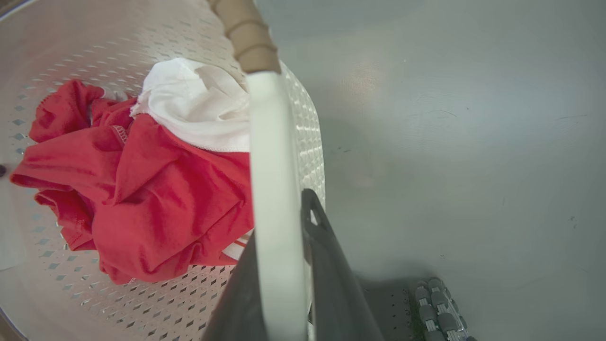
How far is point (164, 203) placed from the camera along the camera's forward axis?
0.181m
